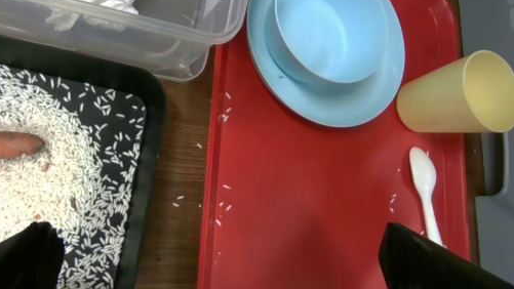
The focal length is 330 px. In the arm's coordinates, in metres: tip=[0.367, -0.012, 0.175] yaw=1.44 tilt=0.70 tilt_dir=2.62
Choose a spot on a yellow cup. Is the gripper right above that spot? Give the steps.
Yellow cup: pixel (463, 99)
Going straight down, the gripper lands at: (151, 205)
Error right in the picture ≈ 0.255 m
Error up in the picture ≈ 0.090 m
Picture right, in the arm's axes = (cos(yaw), sin(yaw)) = (cos(1.44), sin(1.44)) = (0.130, 0.991)
Picture up, in the arm's axes = (-sin(yaw), cos(yaw)) = (-0.991, 0.130)
Move = error right * picture right + error up * picture up = 0.255 * (0.130, 0.991) + 0.090 * (-0.991, 0.130) = (-0.056, 0.264) m
Target = tip + move = (0.367, -0.012) + (-0.056, 0.264) = (0.311, 0.252) m
Distance to move = sqrt((-0.056)^2 + 0.264^2) = 0.270 m
Lined up (within 0.02 m)? 0.270 >= 0.02, so no
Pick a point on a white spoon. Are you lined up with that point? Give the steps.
White spoon: pixel (424, 173)
Going straight down, the gripper lands at: (151, 205)
Error right in the picture ≈ 0.290 m
Error up in the picture ≈ 0.029 m
Picture right, in the arm's axes = (cos(yaw), sin(yaw)) = (cos(1.44), sin(1.44)) = (0.130, 0.991)
Picture up, in the arm's axes = (-sin(yaw), cos(yaw)) = (-0.991, 0.130)
Move = error right * picture right + error up * picture up = 0.290 * (0.130, 0.991) + 0.029 * (-0.991, 0.130) = (0.009, 0.291) m
Target = tip + move = (0.367, -0.012) + (0.009, 0.291) = (0.376, 0.279) m
Distance to move = sqrt(0.009^2 + 0.291^2) = 0.291 m
Lined up (within 0.02 m)? 0.291 >= 0.02, so no
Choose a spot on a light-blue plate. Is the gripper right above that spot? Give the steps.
Light-blue plate: pixel (338, 105)
Going straight down, the gripper lands at: (151, 205)
Error right in the picture ≈ 0.183 m
Error up in the picture ≈ 0.096 m
Picture right, in the arm's axes = (cos(yaw), sin(yaw)) = (cos(1.44), sin(1.44)) = (0.130, 0.991)
Picture up, in the arm's axes = (-sin(yaw), cos(yaw)) = (-0.991, 0.130)
Move = error right * picture right + error up * picture up = 0.183 * (0.130, 0.991) + 0.096 * (-0.991, 0.130) = (-0.071, 0.194) m
Target = tip + move = (0.367, -0.012) + (-0.071, 0.194) = (0.296, 0.182) m
Distance to move = sqrt((-0.071)^2 + 0.194^2) = 0.207 m
Lined up (within 0.02 m)? 0.207 >= 0.02, so no
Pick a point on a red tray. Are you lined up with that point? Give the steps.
Red tray: pixel (313, 176)
Going straight down, the gripper lands at: (151, 205)
Error right in the picture ≈ 0.154 m
Error up in the picture ≈ 0.024 m
Picture right, in the arm's axes = (cos(yaw), sin(yaw)) = (cos(1.44), sin(1.44)) = (0.130, 0.991)
Picture up, in the arm's axes = (-sin(yaw), cos(yaw)) = (-0.991, 0.130)
Move = error right * picture right + error up * picture up = 0.154 * (0.130, 0.991) + 0.024 * (-0.991, 0.130) = (-0.004, 0.156) m
Target = tip + move = (0.367, -0.012) + (-0.004, 0.156) = (0.363, 0.144) m
Distance to move = sqrt((-0.004)^2 + 0.156^2) = 0.156 m
Lined up (within 0.02 m)? 0.156 >= 0.02, so no
